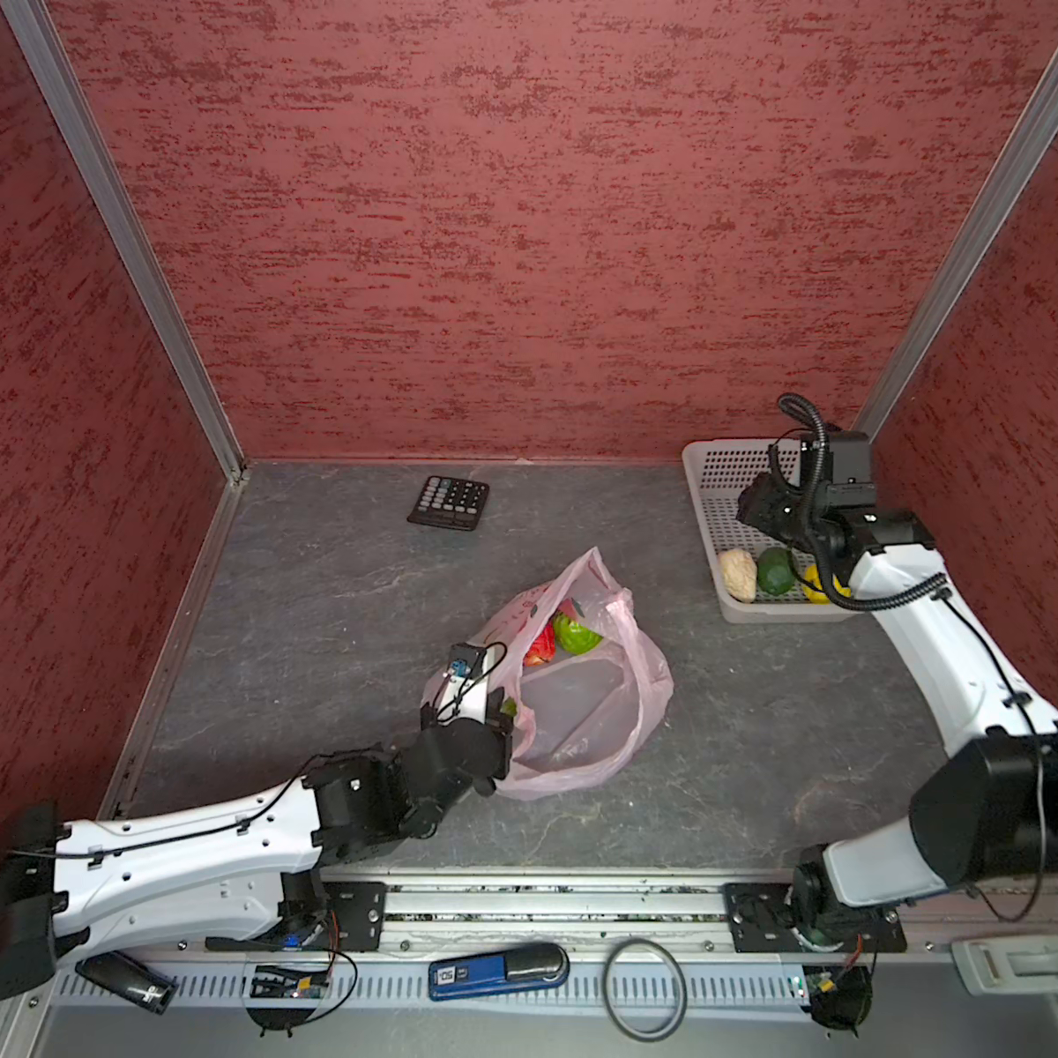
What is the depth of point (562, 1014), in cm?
70.1
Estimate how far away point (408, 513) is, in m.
1.129
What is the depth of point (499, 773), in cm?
67.6
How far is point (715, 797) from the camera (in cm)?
85.3
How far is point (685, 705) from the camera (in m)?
0.930
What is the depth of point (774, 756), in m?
0.887
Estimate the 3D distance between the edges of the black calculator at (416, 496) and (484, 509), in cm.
12.6
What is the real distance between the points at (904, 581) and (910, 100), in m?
0.654
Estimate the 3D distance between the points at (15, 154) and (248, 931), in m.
0.873
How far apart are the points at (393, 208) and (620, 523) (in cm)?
62.9
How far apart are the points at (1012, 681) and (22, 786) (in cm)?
98.0
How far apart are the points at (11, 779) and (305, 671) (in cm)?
35.7
